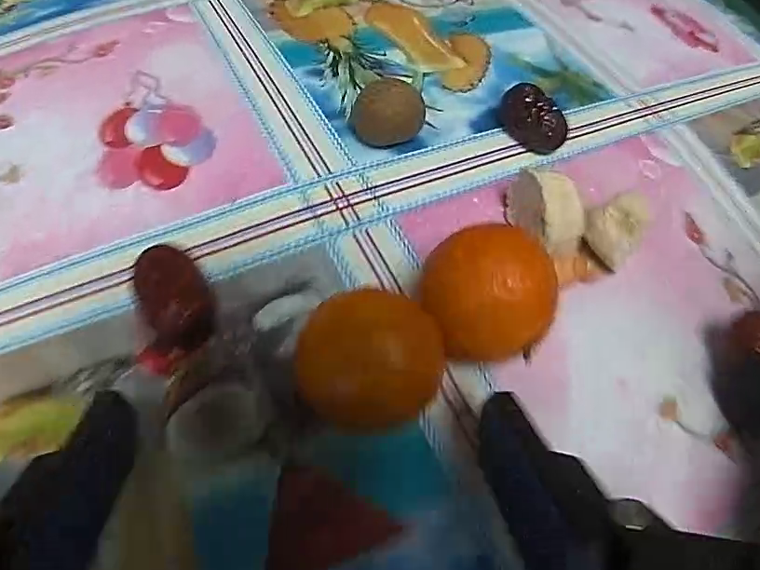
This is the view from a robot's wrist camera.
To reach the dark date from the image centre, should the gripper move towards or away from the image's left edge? away from
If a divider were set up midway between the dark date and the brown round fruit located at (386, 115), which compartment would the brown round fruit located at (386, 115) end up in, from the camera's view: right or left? left
